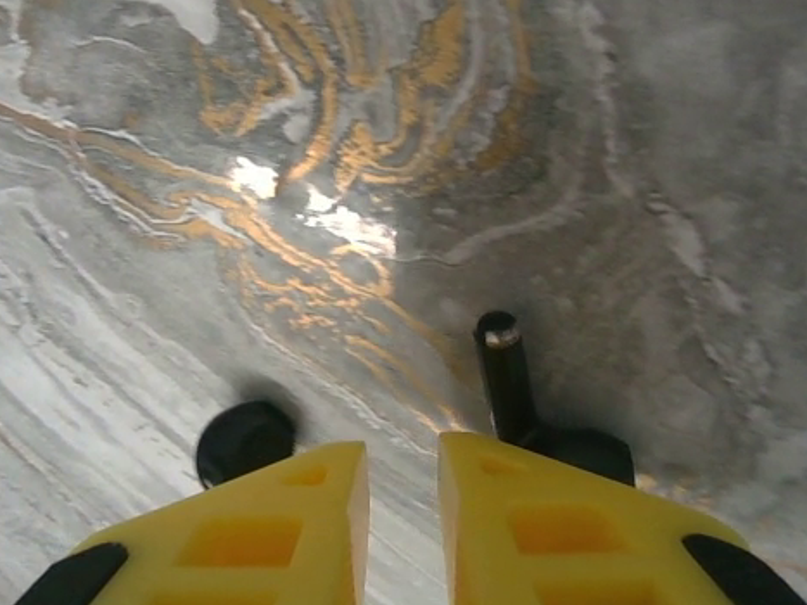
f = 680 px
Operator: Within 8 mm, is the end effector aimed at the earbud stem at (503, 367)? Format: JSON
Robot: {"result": false}
